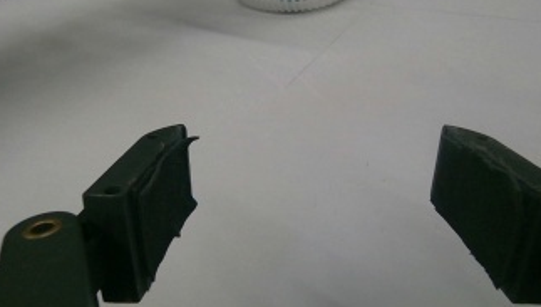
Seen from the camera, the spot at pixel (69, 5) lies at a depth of 43.6 centimetres.
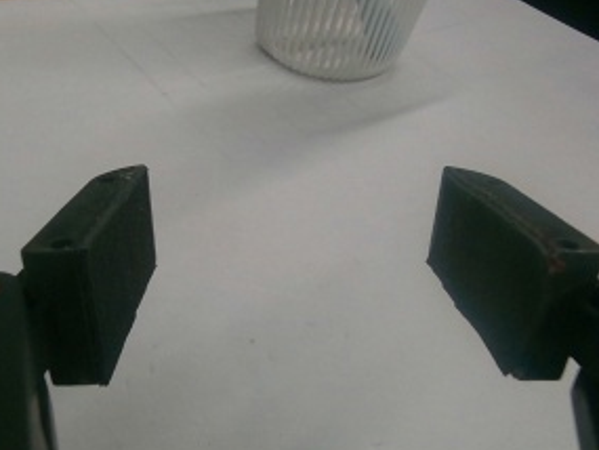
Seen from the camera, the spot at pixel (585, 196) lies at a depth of 32.6 centimetres.
